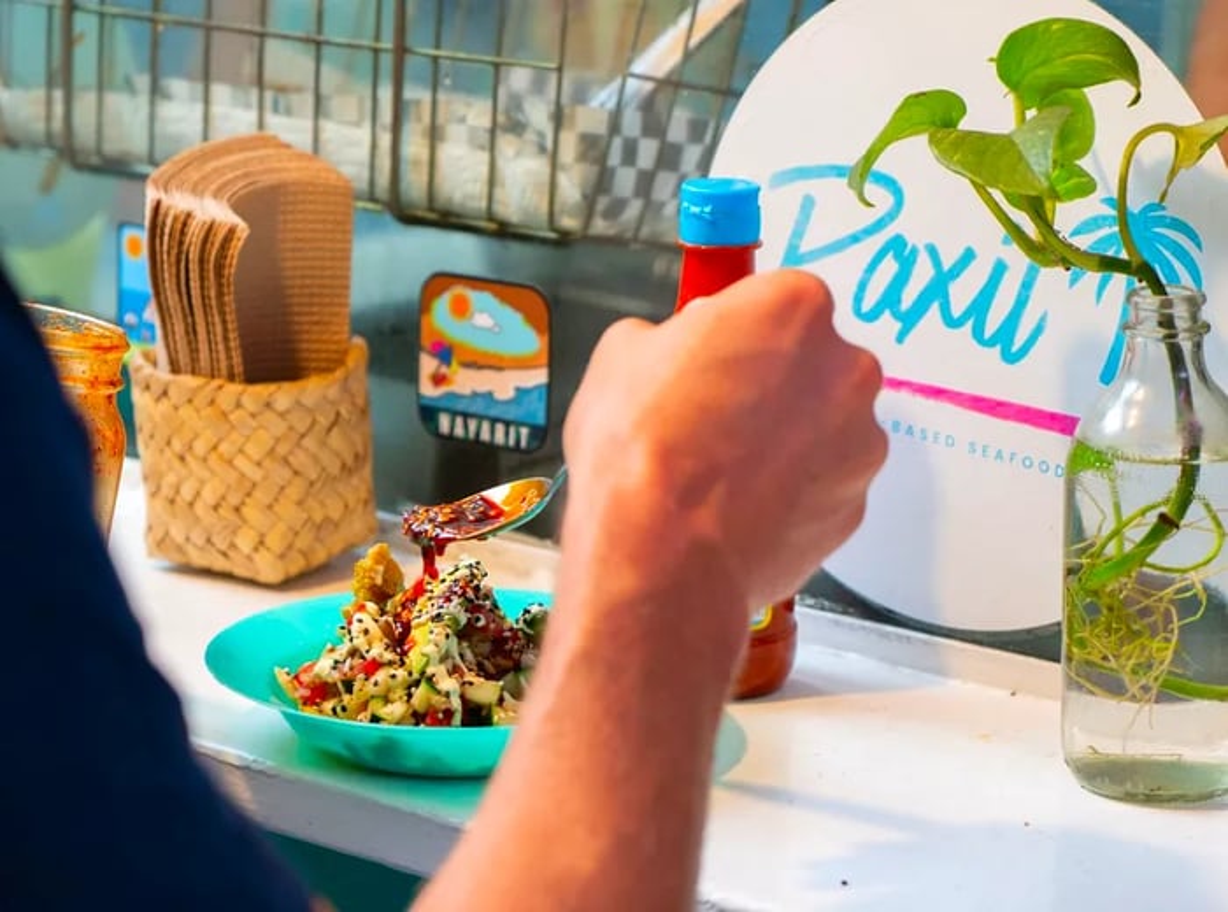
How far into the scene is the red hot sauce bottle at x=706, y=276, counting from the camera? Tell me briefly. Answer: 4 ft.
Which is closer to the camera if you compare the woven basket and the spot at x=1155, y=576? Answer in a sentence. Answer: The spot at x=1155, y=576 is closer.
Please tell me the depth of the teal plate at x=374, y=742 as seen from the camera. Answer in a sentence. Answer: Its depth is about 4 ft.
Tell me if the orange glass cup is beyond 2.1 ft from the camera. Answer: yes
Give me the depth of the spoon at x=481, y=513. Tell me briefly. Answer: 4 ft.
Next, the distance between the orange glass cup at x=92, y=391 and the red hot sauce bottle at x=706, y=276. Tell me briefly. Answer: 1 ft
